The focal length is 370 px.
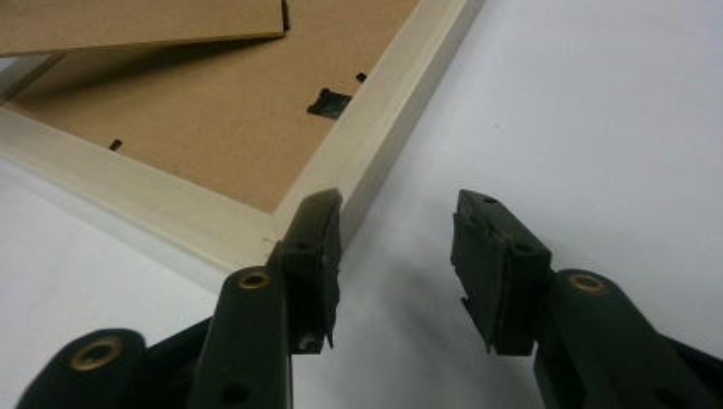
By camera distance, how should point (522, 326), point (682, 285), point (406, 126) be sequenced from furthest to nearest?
point (406, 126)
point (682, 285)
point (522, 326)

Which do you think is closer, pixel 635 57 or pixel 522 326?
pixel 522 326

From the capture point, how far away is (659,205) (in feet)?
0.394

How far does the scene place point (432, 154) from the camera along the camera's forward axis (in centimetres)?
15.1

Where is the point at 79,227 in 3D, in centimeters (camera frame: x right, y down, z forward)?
(-12.8, 1.0, 16.7)

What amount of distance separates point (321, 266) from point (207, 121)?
0.131 meters

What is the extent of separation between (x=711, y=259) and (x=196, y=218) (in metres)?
0.158

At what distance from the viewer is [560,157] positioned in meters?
0.138

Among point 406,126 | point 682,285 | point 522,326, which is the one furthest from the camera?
point 406,126

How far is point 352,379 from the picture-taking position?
0.363 ft

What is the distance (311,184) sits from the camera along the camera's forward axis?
0.394ft

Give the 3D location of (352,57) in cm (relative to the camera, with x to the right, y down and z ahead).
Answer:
(-0.4, -7.1, 17.6)

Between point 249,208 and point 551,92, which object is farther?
point 551,92

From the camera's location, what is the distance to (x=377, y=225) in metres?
0.138

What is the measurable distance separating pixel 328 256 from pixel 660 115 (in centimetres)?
14.2

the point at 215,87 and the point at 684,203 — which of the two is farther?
the point at 215,87

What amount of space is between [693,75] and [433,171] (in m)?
0.109

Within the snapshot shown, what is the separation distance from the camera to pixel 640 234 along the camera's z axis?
0.116m

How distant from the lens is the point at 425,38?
16.2cm

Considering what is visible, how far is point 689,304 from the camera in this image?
10.3cm

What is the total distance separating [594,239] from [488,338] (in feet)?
0.210

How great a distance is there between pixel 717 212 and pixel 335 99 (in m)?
0.140

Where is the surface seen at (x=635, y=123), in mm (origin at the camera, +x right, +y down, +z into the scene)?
(104, -31, 139)
